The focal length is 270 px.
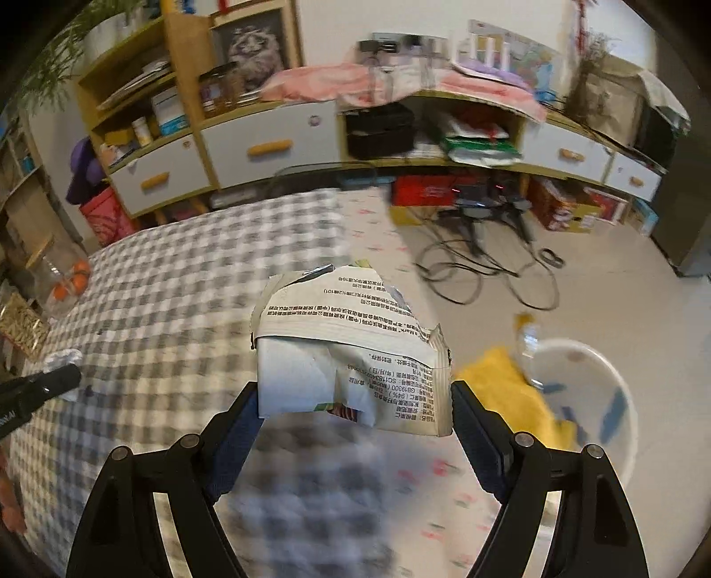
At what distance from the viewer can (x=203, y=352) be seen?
0.22 metres

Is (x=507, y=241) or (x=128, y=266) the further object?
(x=507, y=241)

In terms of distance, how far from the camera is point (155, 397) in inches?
7.76

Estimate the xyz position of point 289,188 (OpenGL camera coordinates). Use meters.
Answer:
(-0.207, 0.382, -0.763)

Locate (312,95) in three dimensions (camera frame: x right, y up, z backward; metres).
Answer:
(-0.108, 0.527, -0.504)

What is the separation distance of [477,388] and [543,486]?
0.15m

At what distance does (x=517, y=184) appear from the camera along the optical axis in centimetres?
75.8

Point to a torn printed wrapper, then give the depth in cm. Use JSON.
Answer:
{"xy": [351, 351], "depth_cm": 10.2}

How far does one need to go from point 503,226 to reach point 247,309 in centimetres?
85.7

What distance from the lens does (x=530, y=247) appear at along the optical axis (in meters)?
0.73

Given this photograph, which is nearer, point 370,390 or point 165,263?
point 370,390

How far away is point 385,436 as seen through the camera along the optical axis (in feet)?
0.59

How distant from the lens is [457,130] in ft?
2.09

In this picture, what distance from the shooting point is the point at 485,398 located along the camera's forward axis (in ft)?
0.60

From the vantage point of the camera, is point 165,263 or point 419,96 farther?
point 419,96

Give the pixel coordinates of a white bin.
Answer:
[591, 400]

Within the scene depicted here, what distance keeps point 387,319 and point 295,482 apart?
0.439 feet

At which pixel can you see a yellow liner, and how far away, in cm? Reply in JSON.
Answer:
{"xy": [511, 391], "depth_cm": 17.9}

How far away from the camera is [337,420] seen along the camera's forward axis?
185mm

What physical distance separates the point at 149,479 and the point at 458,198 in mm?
827
